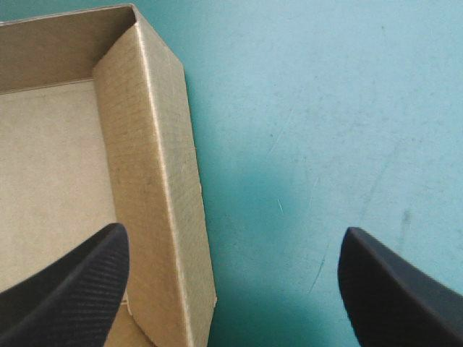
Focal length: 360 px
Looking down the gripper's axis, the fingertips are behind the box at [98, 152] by 16.8 cm.
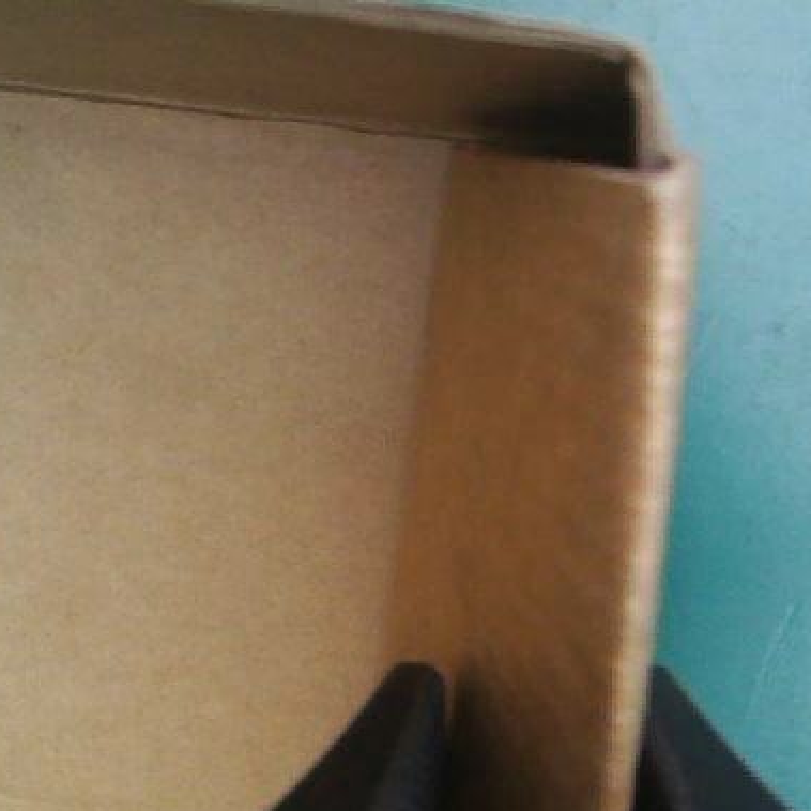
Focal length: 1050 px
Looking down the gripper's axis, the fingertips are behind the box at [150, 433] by 8.1 cm.
